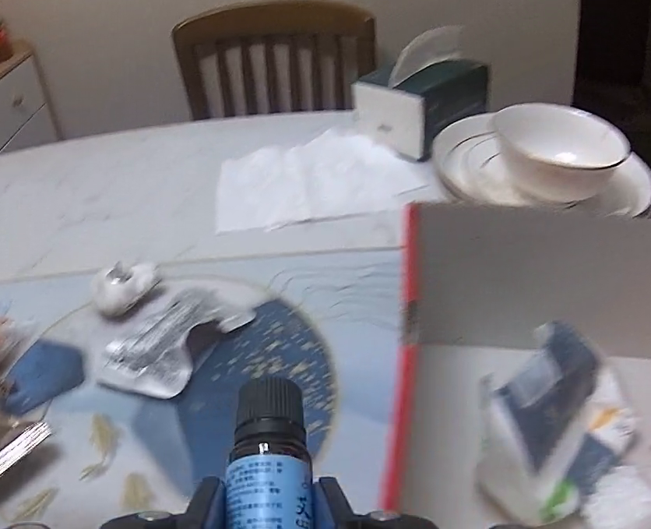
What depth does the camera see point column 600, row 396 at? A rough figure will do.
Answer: about 308 millimetres
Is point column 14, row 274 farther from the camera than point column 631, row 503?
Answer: yes
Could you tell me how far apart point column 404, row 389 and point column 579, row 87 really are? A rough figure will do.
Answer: about 3026 millimetres
